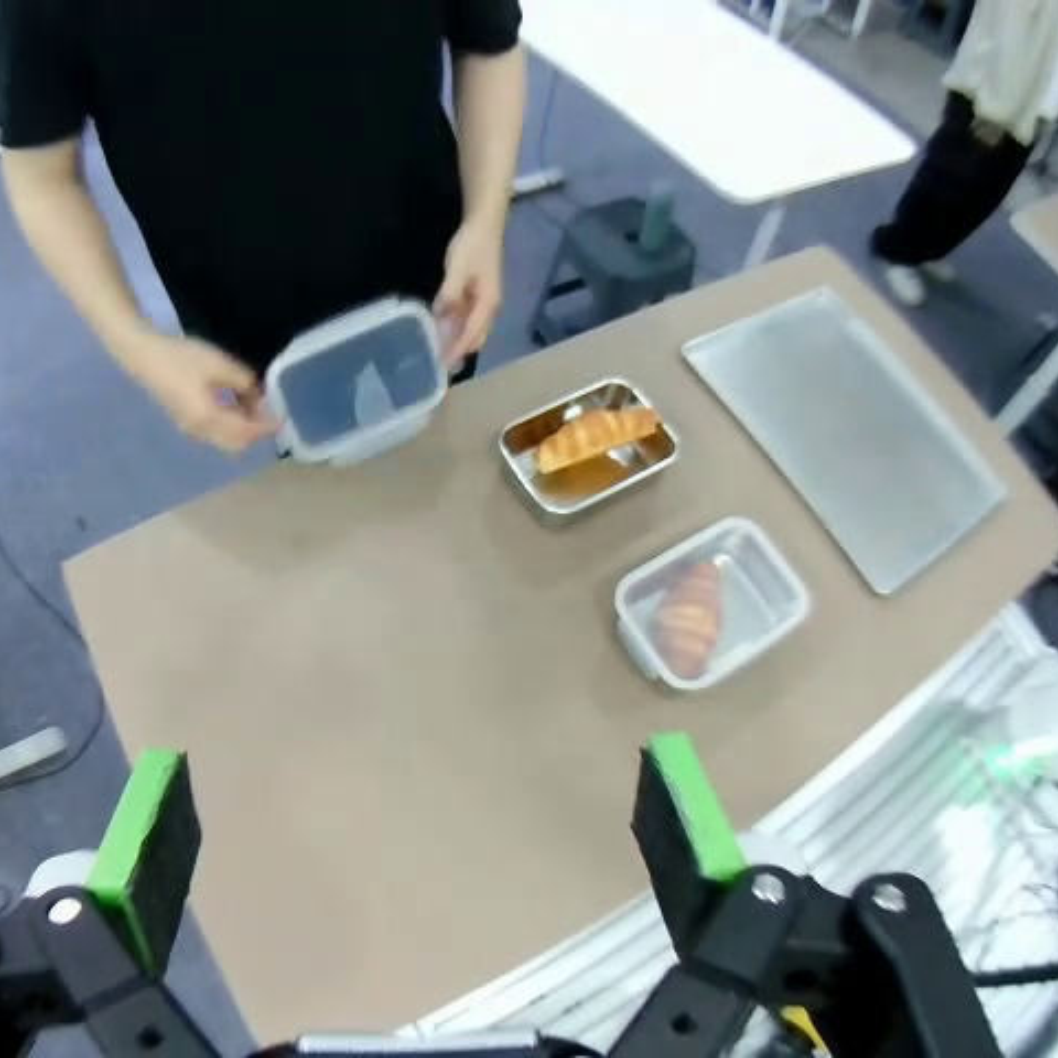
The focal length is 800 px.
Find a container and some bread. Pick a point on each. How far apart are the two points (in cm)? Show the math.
Container: pixel (765, 605), depth ≈ 81.0 cm
Bread: pixel (600, 430), depth ≈ 85.3 cm
Difference in the image plane ≈ 26.0 cm
Depth difference = 85.3 − 81.0 = 4.3 cm
Straight-line distance = √(difference in the image plane² + depth difference²) = √(26.0² + 4.3²) = 26.4 cm
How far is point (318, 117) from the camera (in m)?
0.67
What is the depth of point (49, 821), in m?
1.53
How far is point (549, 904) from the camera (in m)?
0.68
